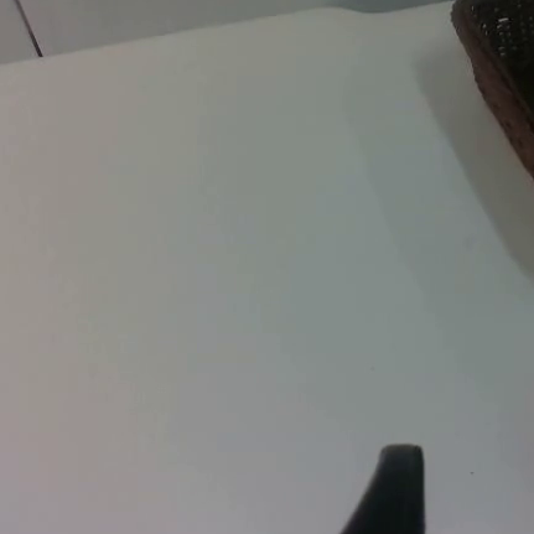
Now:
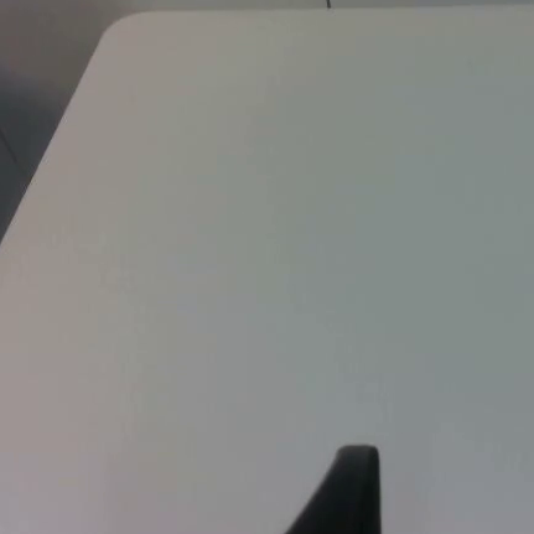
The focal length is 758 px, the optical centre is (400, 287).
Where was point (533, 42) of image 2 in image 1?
[265, 57]
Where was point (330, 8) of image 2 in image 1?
[41, 57]
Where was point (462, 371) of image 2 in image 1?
[269, 405]
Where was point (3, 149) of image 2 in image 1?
out of view
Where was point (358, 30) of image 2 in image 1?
[76, 74]
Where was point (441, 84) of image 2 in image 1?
[180, 115]
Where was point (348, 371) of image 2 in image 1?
[147, 440]
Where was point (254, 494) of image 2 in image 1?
out of view
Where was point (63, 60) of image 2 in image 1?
out of view
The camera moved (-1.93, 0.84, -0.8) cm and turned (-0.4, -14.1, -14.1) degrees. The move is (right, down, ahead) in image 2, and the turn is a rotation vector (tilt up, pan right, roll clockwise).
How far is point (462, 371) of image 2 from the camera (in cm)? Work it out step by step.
Same point in image 1: (269, 405)
Lens distortion: small
Corrected for the turn = (269, 405) rotated by (0.4, 14.1, 14.1) degrees = (431, 386)
Shift in x = 431 - 462 = -31 px
Pixels from centre = 431 - 400 = 31 px
Depth = (focal length * move right - pixels from centre * move ahead) / shift = (758 * (-1.93) - 31 * (-0.8)) / (-31) = (-1462.94 - (-24.8)) / (-31) = -1438.14 / (-31) = 46.4 cm
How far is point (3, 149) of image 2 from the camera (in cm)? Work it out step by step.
Same point in image 1: out of view, so can't triangulate
Estimated depth ≈ 84.6 cm
